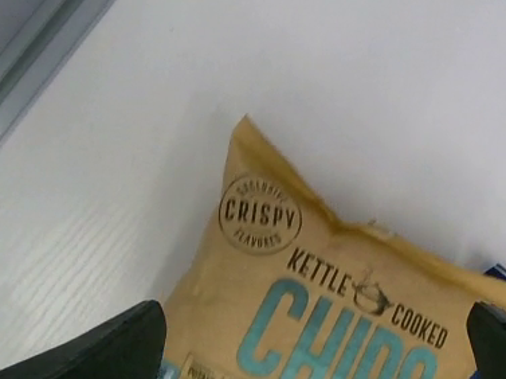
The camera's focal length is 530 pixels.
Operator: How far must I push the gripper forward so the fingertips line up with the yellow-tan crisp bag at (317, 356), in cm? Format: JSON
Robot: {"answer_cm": 5.4}
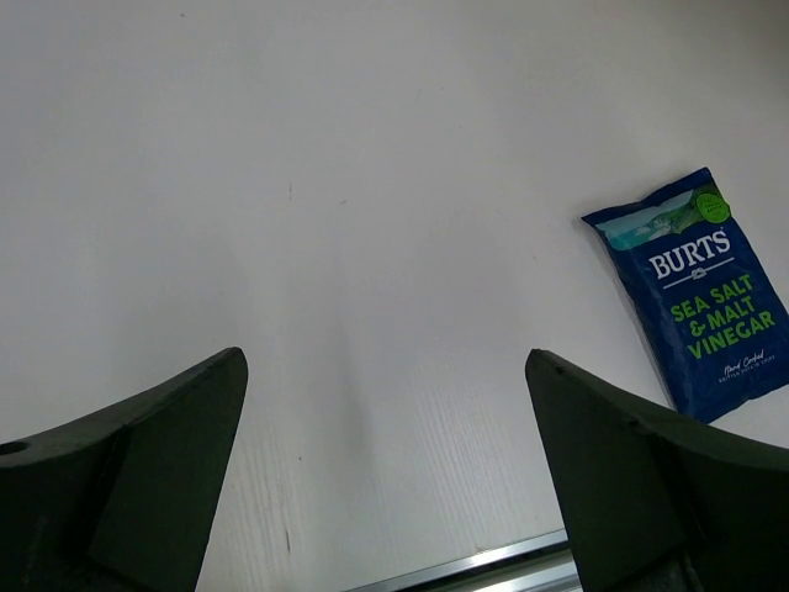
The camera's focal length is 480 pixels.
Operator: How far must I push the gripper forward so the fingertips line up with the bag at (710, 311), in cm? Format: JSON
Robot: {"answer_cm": 16.4}
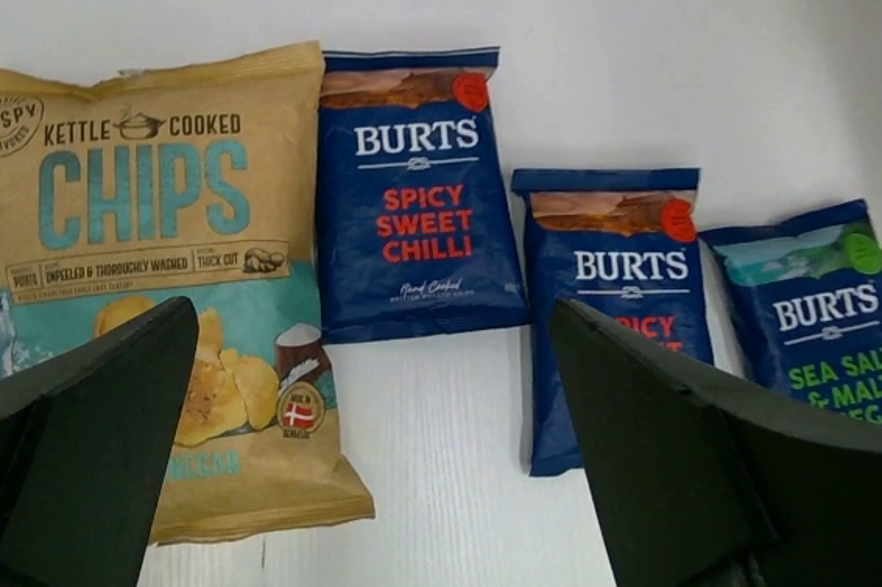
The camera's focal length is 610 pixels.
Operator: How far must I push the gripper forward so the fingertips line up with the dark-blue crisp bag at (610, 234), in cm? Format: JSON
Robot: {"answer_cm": 17.6}
